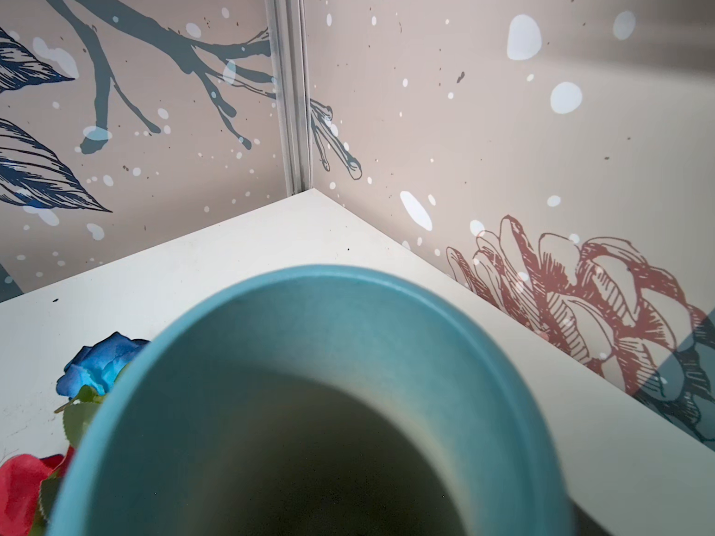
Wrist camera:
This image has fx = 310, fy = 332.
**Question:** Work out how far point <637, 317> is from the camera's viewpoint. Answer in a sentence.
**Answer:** Point <637, 317> lies at roughly 292 mm from the camera.

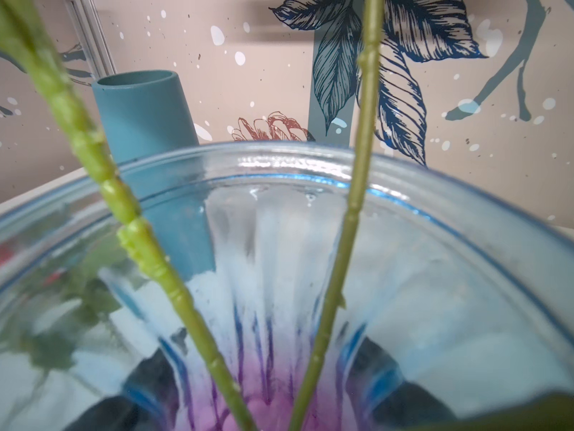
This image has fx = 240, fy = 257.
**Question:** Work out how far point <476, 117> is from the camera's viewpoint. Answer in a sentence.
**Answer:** Point <476, 117> lies at roughly 394 mm from the camera.

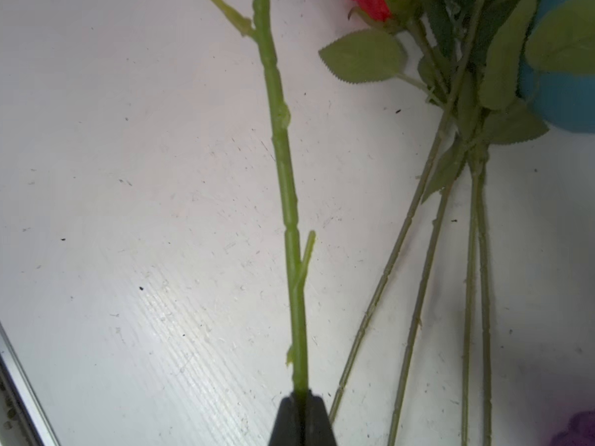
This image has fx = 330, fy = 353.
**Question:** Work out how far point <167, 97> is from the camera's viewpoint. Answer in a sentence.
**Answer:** Point <167, 97> lies at roughly 246 mm from the camera.

